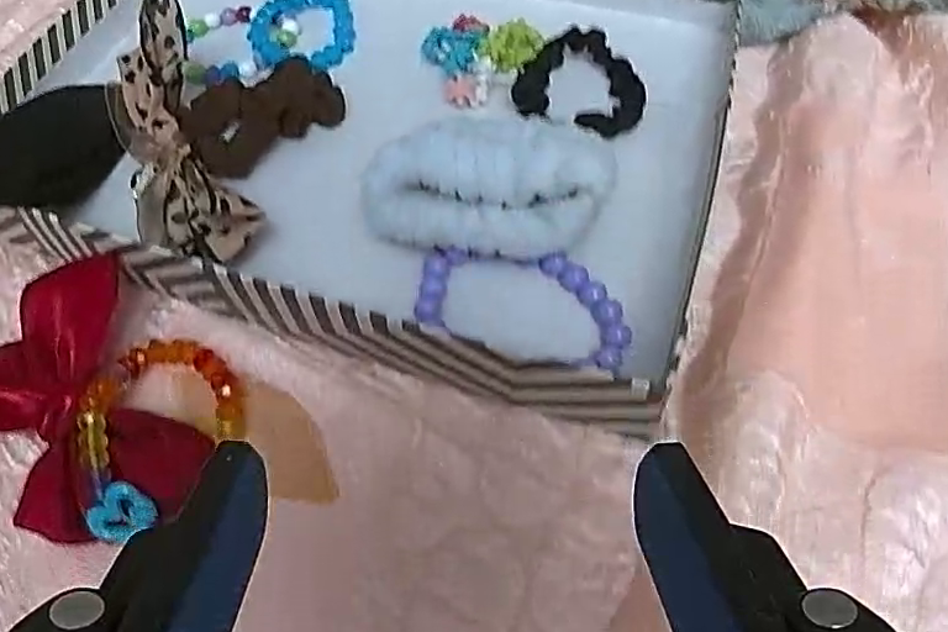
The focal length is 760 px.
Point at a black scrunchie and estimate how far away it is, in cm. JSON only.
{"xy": [531, 89], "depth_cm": 31.1}
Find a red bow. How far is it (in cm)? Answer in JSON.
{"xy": [31, 384], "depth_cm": 23.0}
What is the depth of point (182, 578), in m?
0.079
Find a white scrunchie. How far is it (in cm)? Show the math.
Pixel: (483, 184)
Edge pixels: (363, 183), (610, 191)
Apparent size = √((610 - 363)² + (191 - 183)²) = 247 px
Physical size ≈ 8.2 cm
Depth = focal length · physical size / apparent size = 760 · 8.2 / 247 = 25.2 cm
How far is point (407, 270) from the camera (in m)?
0.269
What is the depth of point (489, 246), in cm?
25.1
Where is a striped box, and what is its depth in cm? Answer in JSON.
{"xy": [558, 390], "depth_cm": 21.3}
